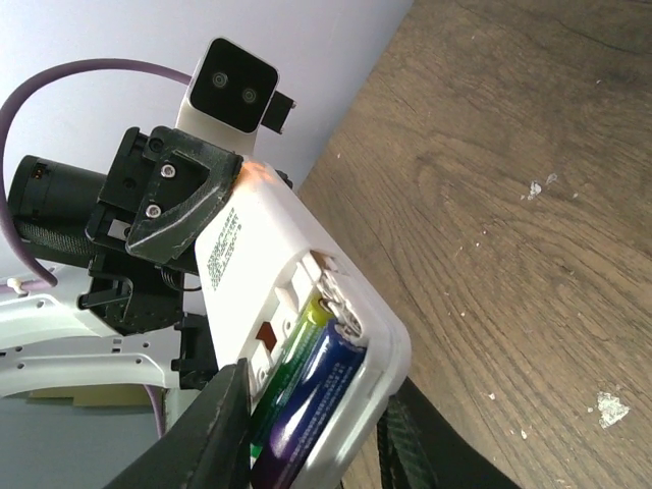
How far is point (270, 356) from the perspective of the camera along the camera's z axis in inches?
3.86

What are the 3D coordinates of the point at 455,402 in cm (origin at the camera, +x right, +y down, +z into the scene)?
(10.7, 12.9, 32.1)

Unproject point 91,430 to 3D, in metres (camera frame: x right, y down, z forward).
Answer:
(-1.578, 1.261, 2.665)

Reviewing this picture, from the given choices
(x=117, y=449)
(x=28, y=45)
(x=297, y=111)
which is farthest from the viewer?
(x=117, y=449)

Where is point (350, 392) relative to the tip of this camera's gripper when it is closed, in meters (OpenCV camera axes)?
(0.004, -0.006, -0.020)

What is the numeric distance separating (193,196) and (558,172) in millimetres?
274

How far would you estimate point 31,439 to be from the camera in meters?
2.50

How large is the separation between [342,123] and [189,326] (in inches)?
14.33

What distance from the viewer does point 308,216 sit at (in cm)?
12.0

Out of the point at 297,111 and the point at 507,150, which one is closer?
the point at 507,150

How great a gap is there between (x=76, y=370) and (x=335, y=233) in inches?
13.17

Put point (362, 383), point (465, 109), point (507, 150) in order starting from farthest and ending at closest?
1. point (465, 109)
2. point (507, 150)
3. point (362, 383)

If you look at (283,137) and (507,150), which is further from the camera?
(283,137)

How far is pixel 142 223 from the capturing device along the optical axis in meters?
0.19

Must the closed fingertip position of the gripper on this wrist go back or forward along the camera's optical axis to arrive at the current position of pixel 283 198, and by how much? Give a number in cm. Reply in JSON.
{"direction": "forward", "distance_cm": 3.3}

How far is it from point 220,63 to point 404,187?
27.4 cm

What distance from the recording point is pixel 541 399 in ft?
0.88

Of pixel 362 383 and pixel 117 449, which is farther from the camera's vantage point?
pixel 117 449

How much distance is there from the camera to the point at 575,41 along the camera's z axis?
32.0cm

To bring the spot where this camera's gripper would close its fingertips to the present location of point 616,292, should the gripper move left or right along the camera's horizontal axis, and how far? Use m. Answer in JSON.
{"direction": "right", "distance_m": 0.184}

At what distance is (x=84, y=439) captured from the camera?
2614mm

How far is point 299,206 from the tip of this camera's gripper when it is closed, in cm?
5.7

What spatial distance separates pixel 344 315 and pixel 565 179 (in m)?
0.29

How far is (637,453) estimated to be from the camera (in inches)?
8.70

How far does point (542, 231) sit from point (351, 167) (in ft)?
0.97

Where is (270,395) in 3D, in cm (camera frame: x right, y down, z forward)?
(-1.2, 3.4, 9.0)

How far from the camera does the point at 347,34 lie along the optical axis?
59.4 cm
